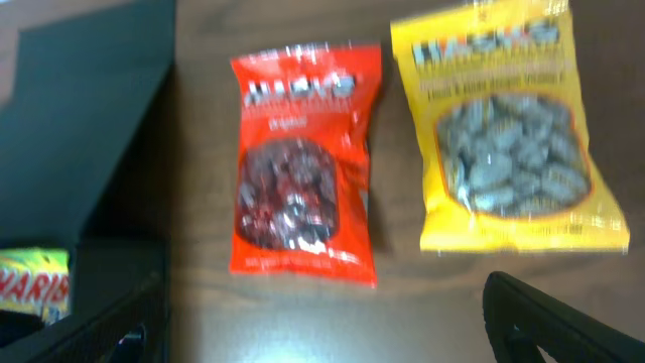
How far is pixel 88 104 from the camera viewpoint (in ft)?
0.954

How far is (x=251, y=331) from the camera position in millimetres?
242

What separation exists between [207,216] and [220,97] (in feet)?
0.336

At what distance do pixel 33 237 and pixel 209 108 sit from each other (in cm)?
15.2

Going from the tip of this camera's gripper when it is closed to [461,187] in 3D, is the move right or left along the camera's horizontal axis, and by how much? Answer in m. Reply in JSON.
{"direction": "right", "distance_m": 0.086}

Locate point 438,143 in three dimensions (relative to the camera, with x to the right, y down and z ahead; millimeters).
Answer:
(75, -23, 204)

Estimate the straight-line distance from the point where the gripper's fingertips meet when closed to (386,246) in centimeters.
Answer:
14.1

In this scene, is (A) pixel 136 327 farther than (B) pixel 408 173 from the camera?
No

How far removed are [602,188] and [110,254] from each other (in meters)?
0.305

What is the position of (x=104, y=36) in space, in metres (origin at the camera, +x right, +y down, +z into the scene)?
(-0.218, -0.145, 0.328)

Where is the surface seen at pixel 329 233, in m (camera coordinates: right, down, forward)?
(0.006, 0.034, 0.209)

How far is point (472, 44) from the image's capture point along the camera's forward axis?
21.6 centimetres

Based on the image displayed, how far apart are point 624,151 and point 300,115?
0.206 metres

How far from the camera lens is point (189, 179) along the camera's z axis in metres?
0.277

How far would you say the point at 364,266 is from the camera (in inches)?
7.96

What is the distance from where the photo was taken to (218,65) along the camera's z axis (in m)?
0.288

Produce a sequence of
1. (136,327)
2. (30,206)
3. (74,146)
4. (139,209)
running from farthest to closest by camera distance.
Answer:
(139,209) > (74,146) > (30,206) > (136,327)

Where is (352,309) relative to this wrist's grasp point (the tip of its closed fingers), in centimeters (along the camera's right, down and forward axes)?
(2.3, 5.5, 13.2)

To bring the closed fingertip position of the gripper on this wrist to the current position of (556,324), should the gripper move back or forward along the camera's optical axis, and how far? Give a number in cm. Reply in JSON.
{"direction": "back", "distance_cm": 2.8}

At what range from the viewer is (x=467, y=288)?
8.29 inches

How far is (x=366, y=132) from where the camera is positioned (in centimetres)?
23.1

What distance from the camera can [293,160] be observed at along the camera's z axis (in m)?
0.223

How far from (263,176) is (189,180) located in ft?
0.276

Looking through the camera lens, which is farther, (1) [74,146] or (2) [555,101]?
(1) [74,146]

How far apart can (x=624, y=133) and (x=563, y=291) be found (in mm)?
106

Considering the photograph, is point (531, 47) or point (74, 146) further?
point (74, 146)

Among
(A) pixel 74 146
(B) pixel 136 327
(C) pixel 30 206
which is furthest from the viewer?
(A) pixel 74 146
